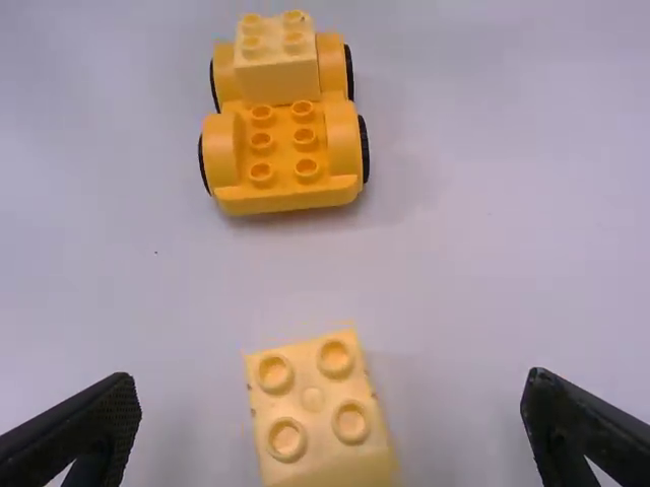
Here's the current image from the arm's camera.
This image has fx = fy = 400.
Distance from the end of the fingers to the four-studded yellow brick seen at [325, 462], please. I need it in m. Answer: 0.015
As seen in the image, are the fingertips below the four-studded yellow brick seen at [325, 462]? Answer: no
